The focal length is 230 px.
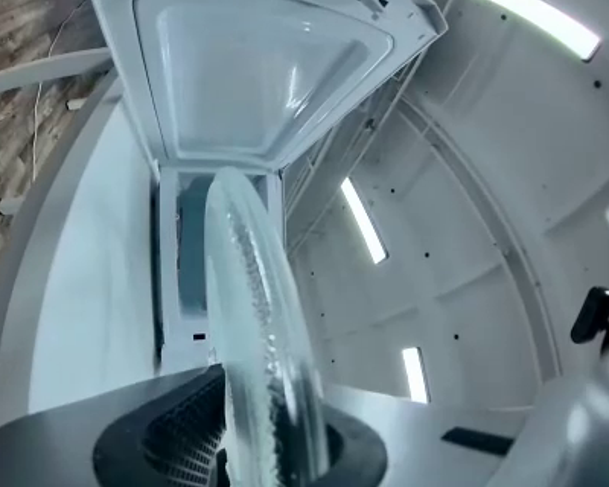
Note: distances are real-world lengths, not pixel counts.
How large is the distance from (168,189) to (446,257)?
3205mm

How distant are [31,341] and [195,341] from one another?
330mm

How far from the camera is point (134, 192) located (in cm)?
24.0

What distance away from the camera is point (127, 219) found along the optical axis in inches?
8.18

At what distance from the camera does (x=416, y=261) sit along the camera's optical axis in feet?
10.552

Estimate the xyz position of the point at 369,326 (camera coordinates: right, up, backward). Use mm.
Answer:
(1124, -1368, -3844)

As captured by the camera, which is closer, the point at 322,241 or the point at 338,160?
the point at 338,160

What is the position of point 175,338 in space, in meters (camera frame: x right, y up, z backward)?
(-0.216, -0.170, -0.336)

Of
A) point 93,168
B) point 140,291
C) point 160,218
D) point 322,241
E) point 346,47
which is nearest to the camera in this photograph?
point 93,168

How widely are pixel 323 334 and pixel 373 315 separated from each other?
4.746 ft

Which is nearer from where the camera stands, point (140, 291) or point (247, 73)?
point (247, 73)

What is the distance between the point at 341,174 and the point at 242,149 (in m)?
3.684

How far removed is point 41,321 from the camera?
0.180ft

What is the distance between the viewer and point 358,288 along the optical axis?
408.7 cm

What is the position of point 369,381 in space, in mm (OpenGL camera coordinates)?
(1213, -2318, -3703)

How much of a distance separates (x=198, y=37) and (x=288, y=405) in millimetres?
234

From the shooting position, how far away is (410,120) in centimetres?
291.6

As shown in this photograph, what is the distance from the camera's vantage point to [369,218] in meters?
2.996

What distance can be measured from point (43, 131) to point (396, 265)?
13.009 ft

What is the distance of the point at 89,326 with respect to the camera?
10.4cm

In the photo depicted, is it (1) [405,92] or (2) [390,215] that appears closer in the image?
(1) [405,92]

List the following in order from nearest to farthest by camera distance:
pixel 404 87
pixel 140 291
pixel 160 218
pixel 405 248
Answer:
pixel 140 291 < pixel 160 218 < pixel 404 87 < pixel 405 248

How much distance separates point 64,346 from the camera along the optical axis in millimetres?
72
